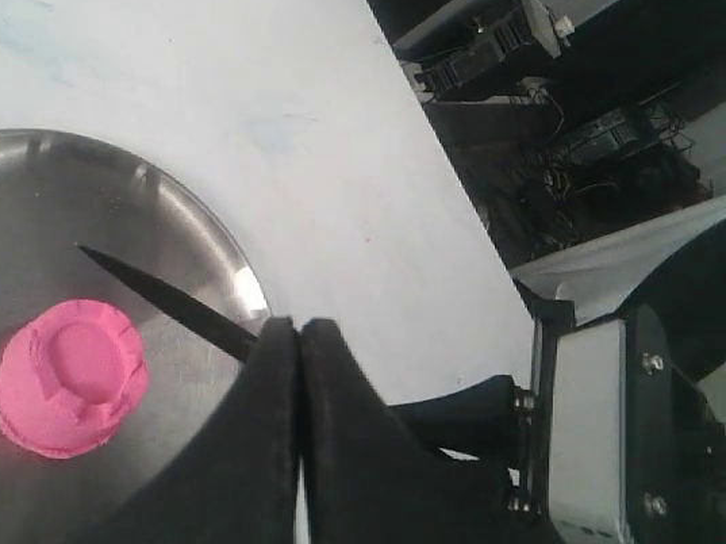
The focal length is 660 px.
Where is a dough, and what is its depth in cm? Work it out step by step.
Location: (72, 375)
Opposite edges: (13, 334), (122, 421)
Apparent span = sqrt((122 - 13)^2 + (421 - 334)^2) = 139 px
Physical span: about 6.6 cm
Distance from the camera = focal length * physical span / apparent span = 660 * 6.6 / 139 = 31.3 cm
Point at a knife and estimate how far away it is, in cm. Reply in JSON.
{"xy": [160, 294], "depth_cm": 39.9}
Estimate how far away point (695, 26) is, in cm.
302.8
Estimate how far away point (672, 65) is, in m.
3.112
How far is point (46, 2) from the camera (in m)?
0.467
